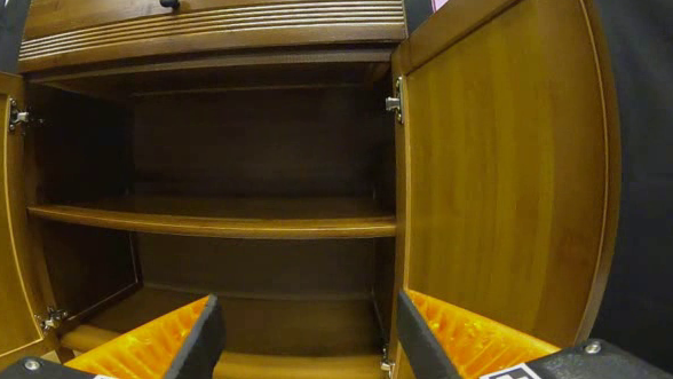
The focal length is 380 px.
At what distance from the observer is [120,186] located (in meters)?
0.761

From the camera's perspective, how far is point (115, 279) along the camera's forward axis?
73.0 cm

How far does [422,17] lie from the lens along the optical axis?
3.112ft

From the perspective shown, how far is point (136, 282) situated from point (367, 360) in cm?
62.1

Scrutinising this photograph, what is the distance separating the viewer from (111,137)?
2.324ft

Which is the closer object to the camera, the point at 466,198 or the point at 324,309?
the point at 466,198

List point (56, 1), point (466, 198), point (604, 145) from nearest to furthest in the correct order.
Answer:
point (604, 145) → point (466, 198) → point (56, 1)

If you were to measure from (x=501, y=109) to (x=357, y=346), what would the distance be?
588 mm

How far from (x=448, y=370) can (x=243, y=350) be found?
63.5 cm

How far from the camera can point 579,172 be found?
0.149m

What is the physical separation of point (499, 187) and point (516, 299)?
8.5 centimetres

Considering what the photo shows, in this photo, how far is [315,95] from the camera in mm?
799

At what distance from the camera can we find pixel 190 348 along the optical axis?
112 mm

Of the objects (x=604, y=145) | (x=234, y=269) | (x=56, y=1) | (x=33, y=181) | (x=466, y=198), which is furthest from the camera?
(x=234, y=269)

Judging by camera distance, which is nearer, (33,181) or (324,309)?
(33,181)

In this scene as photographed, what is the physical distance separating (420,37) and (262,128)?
0.548 meters

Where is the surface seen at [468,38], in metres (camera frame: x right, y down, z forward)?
(0.103, -0.124, 0.241)

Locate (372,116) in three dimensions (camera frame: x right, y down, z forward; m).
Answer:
(0.083, -0.185, 0.806)

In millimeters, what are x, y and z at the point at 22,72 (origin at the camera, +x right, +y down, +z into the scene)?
(-498, -184, 392)

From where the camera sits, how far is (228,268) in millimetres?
869

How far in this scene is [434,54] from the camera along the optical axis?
30.3 centimetres

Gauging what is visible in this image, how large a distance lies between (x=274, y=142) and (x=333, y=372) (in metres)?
0.560

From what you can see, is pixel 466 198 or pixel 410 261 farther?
pixel 410 261
